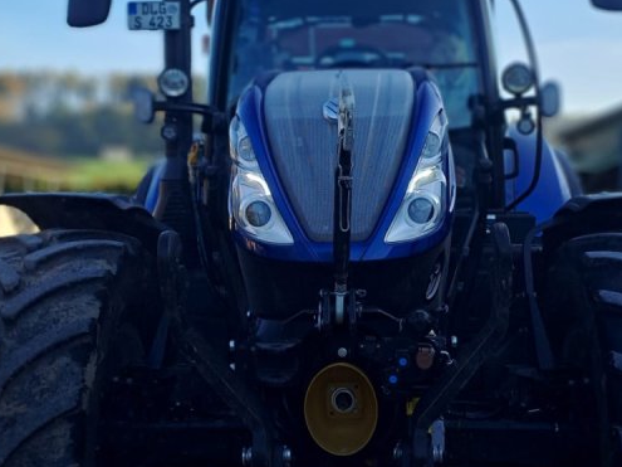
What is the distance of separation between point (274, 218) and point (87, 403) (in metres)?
0.74

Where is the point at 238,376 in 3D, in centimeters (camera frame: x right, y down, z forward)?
(-21, 41, 272)

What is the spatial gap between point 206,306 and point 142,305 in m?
0.37

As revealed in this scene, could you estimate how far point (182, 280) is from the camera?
270 cm

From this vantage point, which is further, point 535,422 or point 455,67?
point 455,67

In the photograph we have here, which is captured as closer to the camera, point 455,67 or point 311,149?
point 311,149

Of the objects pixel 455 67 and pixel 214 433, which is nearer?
pixel 214 433

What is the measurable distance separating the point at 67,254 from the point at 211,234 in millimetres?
703

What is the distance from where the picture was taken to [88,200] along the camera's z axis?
3155mm

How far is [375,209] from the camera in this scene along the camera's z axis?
272 cm

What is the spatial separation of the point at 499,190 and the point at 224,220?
1.14 meters

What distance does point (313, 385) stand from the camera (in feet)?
8.65

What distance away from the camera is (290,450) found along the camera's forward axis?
2.68 meters

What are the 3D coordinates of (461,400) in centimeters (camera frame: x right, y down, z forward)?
(50, 56, 314)

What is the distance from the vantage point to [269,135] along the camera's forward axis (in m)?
2.88

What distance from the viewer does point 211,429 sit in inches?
112

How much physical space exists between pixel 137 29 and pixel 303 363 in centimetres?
167

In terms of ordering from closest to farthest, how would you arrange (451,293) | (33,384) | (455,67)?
(33,384), (451,293), (455,67)

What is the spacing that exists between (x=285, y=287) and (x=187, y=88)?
47.1 inches

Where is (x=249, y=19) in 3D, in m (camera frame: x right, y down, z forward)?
(-0.27, -0.94, 4.11)

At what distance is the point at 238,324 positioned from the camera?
317 cm

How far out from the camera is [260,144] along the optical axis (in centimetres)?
287

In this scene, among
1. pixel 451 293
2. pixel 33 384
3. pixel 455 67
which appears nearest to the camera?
pixel 33 384
